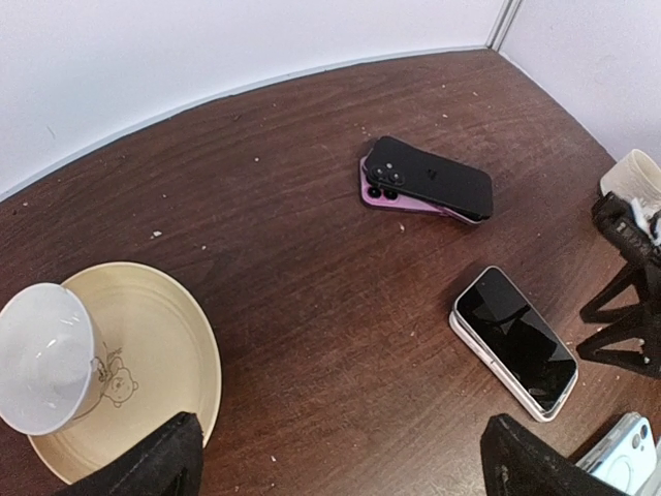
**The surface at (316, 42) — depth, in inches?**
The camera is 18.2 inches from the surface at (316, 42).

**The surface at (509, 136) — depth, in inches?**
The camera is 18.4 inches from the surface at (509, 136).

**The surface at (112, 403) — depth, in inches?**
The camera is 9.1 inches from the surface at (112, 403).

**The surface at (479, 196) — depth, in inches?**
The camera is 14.3 inches from the surface at (479, 196).

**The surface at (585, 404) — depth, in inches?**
The camera is 11.2 inches from the surface at (585, 404).

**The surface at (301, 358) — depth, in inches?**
The camera is 11.1 inches from the surface at (301, 358).

